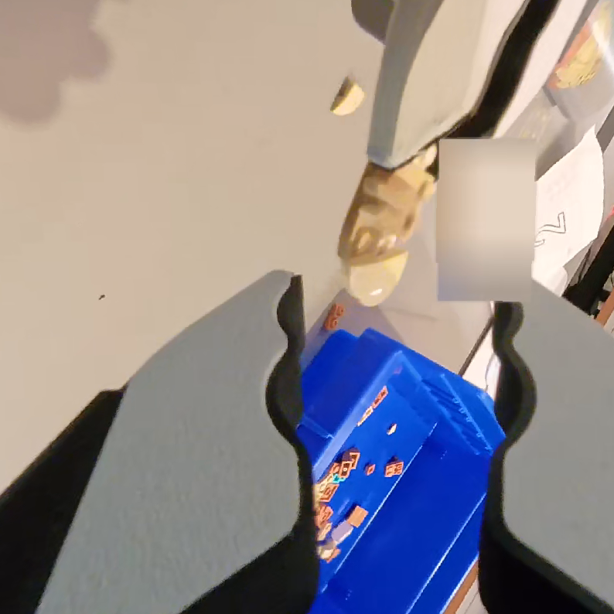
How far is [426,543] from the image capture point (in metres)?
0.558

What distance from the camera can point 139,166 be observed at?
0.237 m

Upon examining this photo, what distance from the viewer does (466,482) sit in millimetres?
564

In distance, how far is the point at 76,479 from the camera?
3.24 inches
